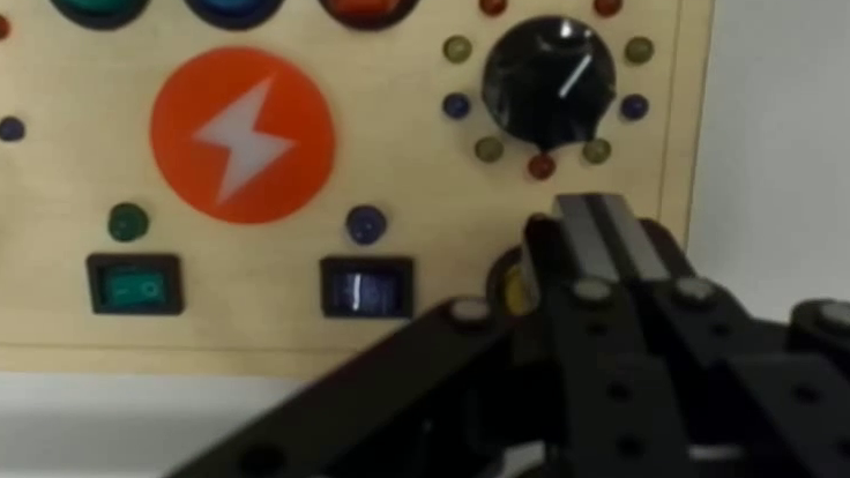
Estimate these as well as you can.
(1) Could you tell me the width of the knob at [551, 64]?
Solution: approximately 2.5 cm
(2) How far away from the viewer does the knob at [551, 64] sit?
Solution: approximately 15.8 cm
